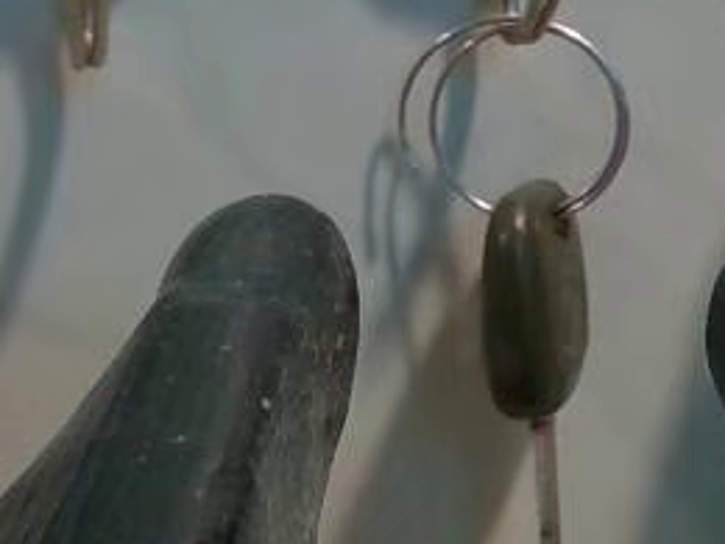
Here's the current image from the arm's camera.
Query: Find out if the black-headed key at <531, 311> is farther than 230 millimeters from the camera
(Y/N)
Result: N
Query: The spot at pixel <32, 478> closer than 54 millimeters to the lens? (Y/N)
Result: N
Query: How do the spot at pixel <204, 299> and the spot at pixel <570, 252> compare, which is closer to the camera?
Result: The spot at pixel <204, 299> is closest.
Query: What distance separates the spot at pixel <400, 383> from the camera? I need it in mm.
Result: Roughly 180 millimeters.
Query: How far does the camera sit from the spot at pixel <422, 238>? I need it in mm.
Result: That's 174 millimeters.
